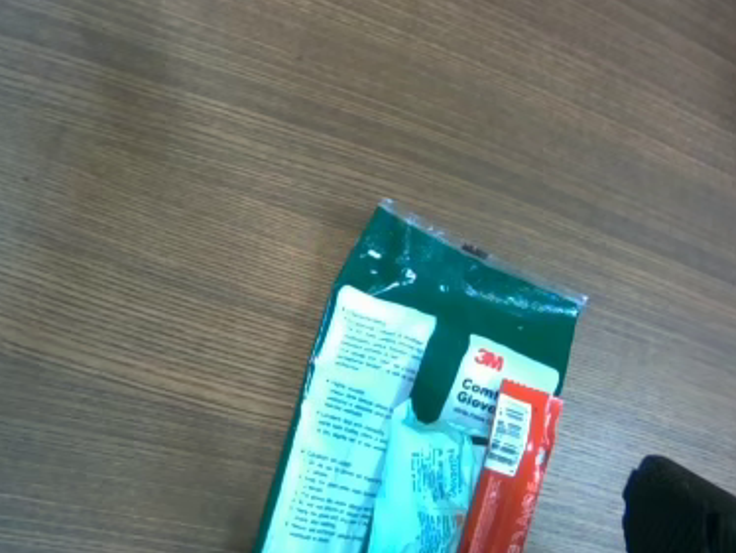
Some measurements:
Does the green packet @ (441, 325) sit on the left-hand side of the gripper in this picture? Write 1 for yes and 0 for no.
0

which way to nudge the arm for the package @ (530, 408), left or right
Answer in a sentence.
Compared with the jaws, the package @ (530, 408) is off to the right.

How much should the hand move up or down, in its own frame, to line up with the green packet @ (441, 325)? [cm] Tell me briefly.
Move 9.0 cm down.

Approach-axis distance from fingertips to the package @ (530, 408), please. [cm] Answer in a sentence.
Along where the gripper points, the separation between its tips and the package @ (530, 408) is 18.9 cm.

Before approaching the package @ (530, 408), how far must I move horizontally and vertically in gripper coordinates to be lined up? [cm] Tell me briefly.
The gripper should go 12.0 cm right and 13.2 cm down.

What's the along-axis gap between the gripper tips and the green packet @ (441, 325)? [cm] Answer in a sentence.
In the pointing direction, the distance still to close between the jaws and the green packet @ (441, 325) is 20.1 cm.

